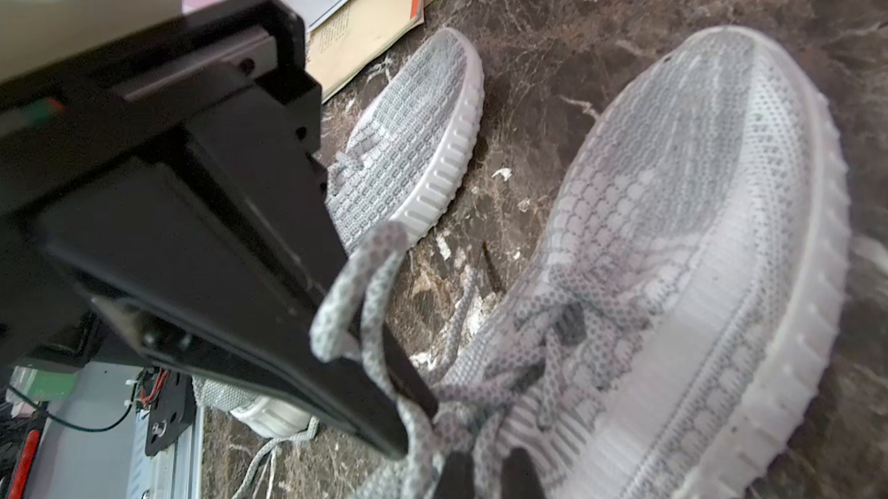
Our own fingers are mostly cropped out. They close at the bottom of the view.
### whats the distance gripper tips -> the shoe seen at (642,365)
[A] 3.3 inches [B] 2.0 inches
B

